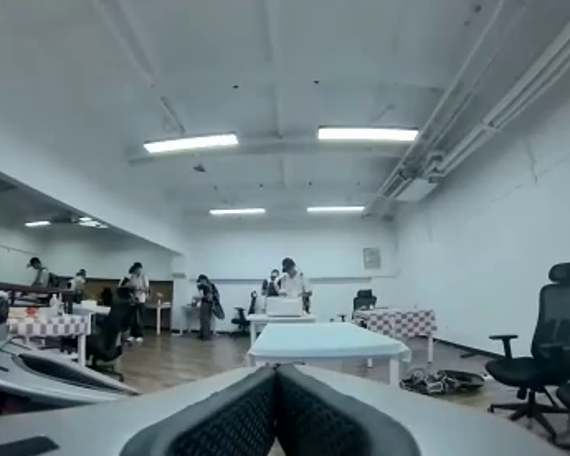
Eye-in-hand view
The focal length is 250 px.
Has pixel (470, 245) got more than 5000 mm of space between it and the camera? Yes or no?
no
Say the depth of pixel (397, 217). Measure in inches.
about 241.7 in
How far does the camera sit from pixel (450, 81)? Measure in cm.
about 281.0 cm
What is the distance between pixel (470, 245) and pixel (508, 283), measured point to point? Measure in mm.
about 954 mm
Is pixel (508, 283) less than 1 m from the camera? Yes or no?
no
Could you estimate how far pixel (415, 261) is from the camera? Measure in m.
about 5.218 m
